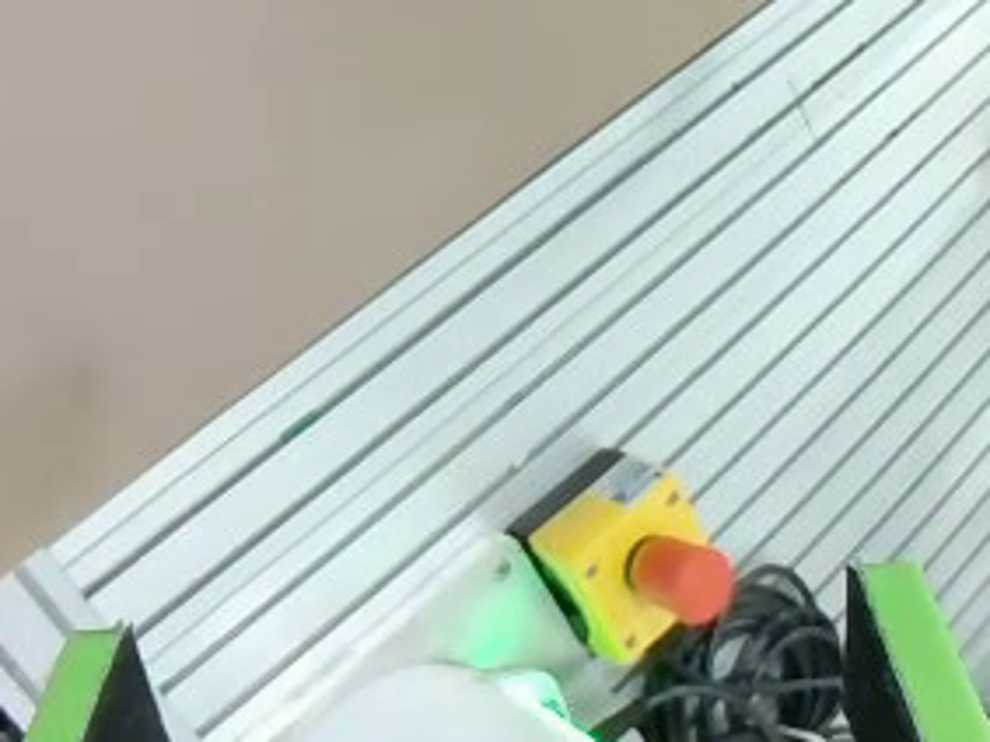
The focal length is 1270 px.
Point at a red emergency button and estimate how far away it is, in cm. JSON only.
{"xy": [680, 579], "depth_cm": 57.5}
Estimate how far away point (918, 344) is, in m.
0.796
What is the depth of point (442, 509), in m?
0.618
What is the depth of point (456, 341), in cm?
61.6
